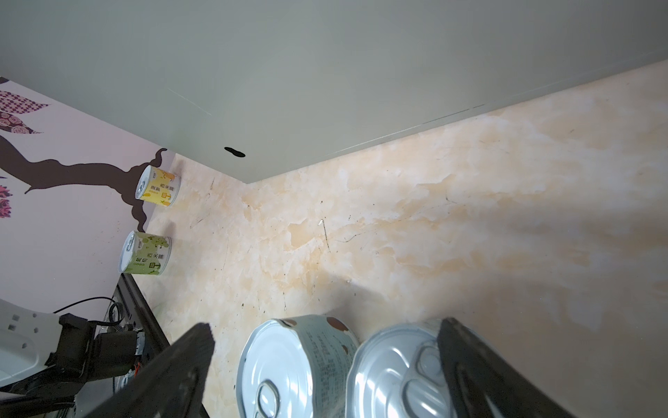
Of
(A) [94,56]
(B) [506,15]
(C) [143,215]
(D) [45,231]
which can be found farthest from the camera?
(C) [143,215]

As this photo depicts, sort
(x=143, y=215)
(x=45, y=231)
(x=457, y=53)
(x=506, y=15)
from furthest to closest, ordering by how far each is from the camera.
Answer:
(x=143, y=215)
(x=45, y=231)
(x=457, y=53)
(x=506, y=15)

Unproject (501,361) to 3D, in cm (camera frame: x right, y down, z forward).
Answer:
(5.2, 4.5, 6.9)

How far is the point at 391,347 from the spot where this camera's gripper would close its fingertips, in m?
0.045

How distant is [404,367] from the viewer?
0.111 m

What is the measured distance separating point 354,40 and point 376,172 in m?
0.112

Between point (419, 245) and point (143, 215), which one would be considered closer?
point (419, 245)

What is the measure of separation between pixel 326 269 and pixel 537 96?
0.203 metres

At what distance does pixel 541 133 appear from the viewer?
152 mm

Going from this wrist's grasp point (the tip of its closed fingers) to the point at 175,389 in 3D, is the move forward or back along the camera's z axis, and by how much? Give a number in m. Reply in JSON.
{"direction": "back", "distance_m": 0.021}

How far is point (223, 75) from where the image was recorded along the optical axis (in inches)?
6.50

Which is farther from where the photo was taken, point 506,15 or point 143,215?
point 143,215

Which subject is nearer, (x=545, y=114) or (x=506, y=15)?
(x=506, y=15)

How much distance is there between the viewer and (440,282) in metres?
0.164

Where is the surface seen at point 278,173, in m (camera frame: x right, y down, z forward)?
(-0.060, -0.031, 0.312)

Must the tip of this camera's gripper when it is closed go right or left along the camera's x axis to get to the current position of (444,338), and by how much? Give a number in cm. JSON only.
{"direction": "right", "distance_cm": 4.9}

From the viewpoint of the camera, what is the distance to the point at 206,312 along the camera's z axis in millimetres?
334

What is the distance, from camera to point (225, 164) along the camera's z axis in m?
0.302

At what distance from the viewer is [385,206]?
207mm

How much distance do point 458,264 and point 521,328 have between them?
43 mm

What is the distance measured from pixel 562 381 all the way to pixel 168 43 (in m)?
0.281

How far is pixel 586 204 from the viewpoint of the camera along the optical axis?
0.429 feet

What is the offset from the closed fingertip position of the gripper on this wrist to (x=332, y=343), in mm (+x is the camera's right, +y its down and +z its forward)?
(7, 47, 74)

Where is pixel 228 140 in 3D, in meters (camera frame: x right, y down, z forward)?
(-0.099, -0.056, 0.246)

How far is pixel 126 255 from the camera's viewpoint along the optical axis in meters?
0.445

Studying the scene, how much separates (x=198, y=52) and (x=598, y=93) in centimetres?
24.7

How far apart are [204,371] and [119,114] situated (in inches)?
9.44
